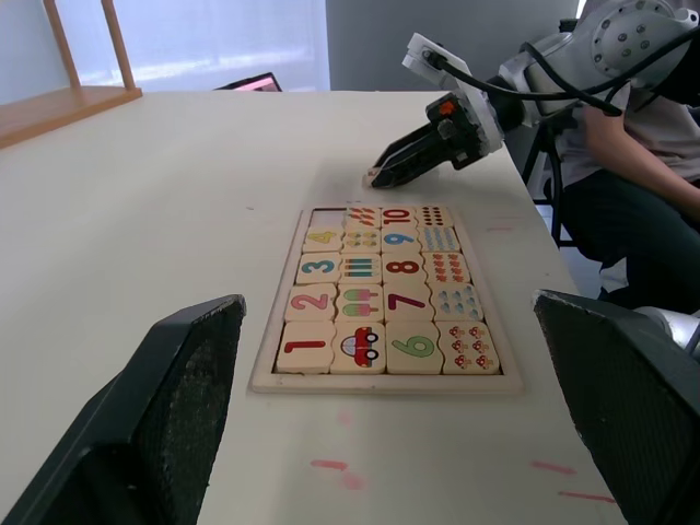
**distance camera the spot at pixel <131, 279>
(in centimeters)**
28.6 cm

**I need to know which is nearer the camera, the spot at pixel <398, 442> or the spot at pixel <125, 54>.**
the spot at pixel <398, 442>

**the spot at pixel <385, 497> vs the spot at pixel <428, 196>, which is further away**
the spot at pixel <428, 196>

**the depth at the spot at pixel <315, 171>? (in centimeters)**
44.7 cm

